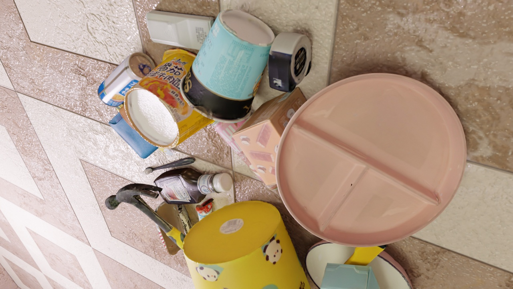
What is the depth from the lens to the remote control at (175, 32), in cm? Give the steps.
Edges: (145, 15), (213, 23)
True size parallel to the image plane ≈ 10.2 cm
Apparent size = √((213 − 145)² + (23 − 15)²) = 68 px
Focal length ≈ 370 px
Distance from the camera = focal length × true size ÷ apparent size = 370 × 10.2 ÷ 68 = 55.5 cm
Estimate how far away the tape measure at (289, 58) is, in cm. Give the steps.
Edges: (289, 32), (289, 92)
True size parallel to the image plane ≈ 7.5 cm
Apparent size = 92 − 32 = 60 px
Distance from the camera = focal length × true size ÷ apparent size = 370 × 7.5 ÷ 60 = 46.2 cm
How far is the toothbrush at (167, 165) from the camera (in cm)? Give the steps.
Edges: (143, 172), (195, 159)
True size parallel to the image plane ≈ 11.5 cm
Apparent size = √((195 − 143)² + (172 − 159)²) = 54 px
Distance from the camera = focal length × true size ÷ apparent size = 370 × 11.5 ÷ 54 = 78.8 cm
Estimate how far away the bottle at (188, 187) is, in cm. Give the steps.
Edges: (155, 184), (232, 184)
True size parallel to the image plane ≈ 16.0 cm
Apparent size = 232 − 155 = 77 px
Distance from the camera = focal length × true size ÷ apparent size = 370 × 16.0 ÷ 77 = 76.9 cm
